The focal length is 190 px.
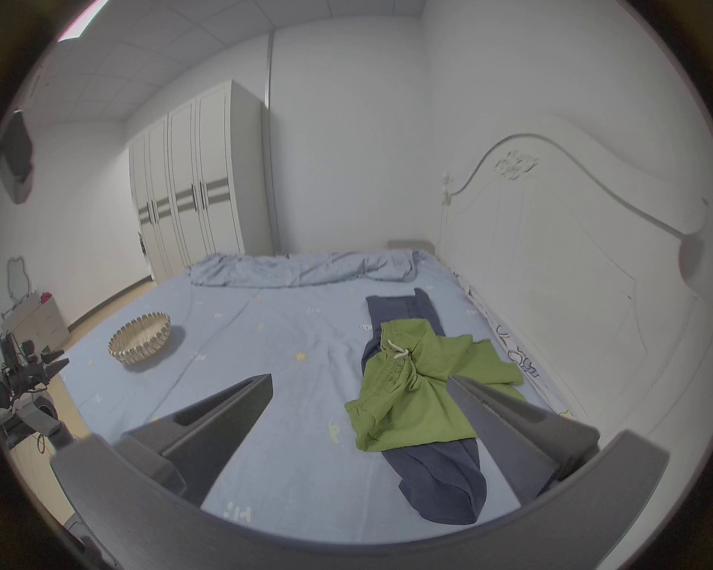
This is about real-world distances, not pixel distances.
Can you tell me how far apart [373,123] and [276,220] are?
131.9 centimetres

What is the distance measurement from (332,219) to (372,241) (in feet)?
1.47

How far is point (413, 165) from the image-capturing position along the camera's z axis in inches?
60.67

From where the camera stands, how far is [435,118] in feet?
3.77

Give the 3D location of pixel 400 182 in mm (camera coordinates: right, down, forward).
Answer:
(415, -938, 1617)

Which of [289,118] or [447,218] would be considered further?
[289,118]

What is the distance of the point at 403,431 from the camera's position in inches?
11.13

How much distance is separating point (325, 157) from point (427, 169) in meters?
0.94

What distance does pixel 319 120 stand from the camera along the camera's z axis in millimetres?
1418

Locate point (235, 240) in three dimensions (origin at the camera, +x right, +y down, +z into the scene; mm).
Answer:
(-997, -371, 1432)

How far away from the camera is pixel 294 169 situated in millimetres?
1626

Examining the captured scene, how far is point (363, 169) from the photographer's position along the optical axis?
5.229 ft

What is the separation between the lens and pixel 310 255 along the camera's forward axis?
1.18m

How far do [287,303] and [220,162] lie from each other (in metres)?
1.36

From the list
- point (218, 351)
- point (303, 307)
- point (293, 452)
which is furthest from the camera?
point (303, 307)

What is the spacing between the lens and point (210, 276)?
100.7cm

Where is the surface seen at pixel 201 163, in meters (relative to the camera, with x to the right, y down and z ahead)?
(-1.268, -1.001, 1.158)

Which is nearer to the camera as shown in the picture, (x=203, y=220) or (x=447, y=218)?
(x=447, y=218)

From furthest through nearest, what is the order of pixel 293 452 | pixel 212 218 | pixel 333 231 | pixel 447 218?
pixel 333 231 → pixel 212 218 → pixel 447 218 → pixel 293 452

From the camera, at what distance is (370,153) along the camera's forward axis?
152.7 cm

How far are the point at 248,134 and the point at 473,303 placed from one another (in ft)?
6.76

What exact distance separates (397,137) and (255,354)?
190.6 cm
